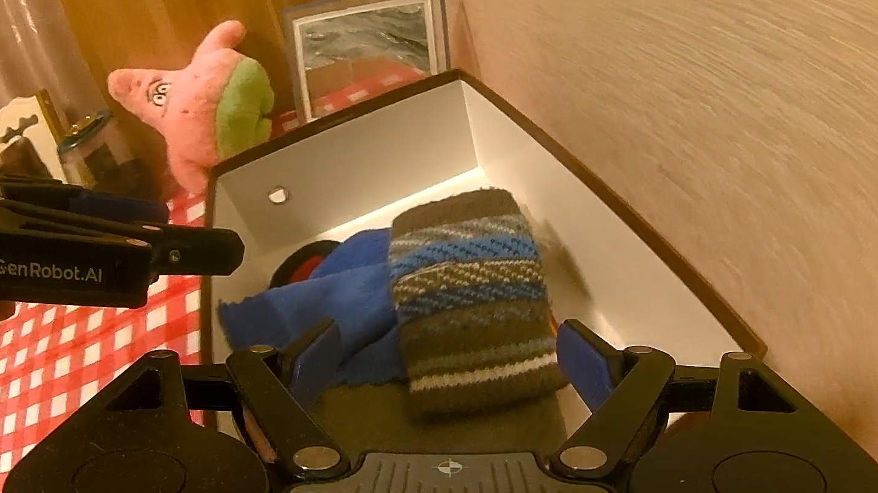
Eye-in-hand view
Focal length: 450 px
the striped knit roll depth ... 26.7 centimetres
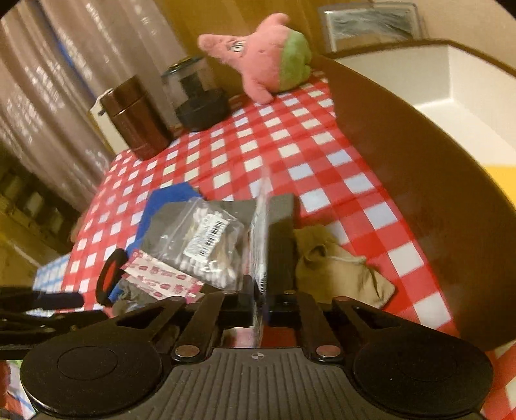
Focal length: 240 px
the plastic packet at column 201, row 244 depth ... 22.7 centimetres
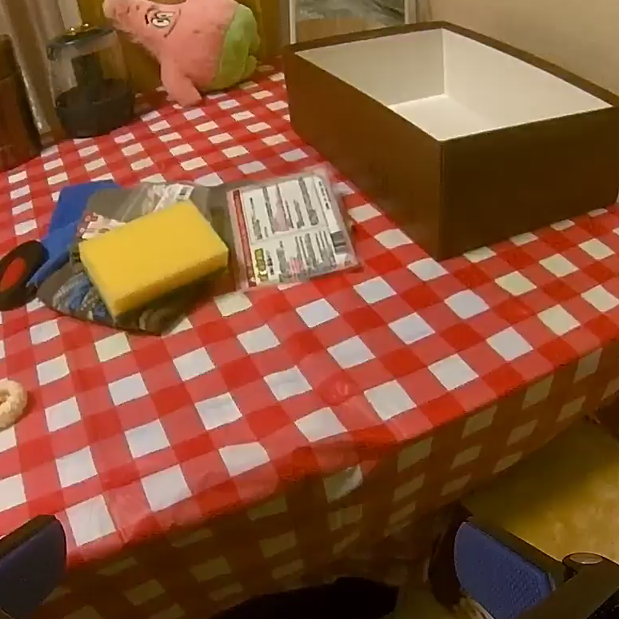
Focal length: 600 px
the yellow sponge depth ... 48.4 centimetres
